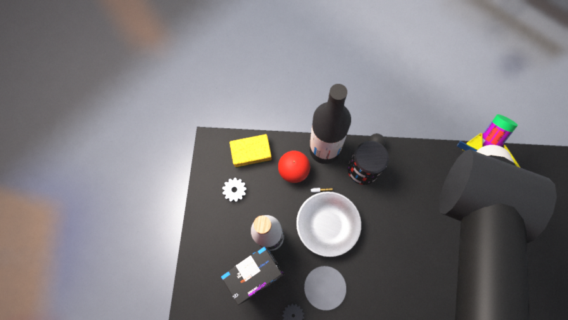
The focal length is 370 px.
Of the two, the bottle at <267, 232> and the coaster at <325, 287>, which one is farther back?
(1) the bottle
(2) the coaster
(2)
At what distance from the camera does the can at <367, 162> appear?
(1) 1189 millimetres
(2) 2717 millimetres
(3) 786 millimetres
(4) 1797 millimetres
(3)
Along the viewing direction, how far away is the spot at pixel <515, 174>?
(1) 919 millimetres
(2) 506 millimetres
(2)
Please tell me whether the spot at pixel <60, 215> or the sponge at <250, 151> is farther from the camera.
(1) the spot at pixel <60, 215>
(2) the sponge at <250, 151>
(1)
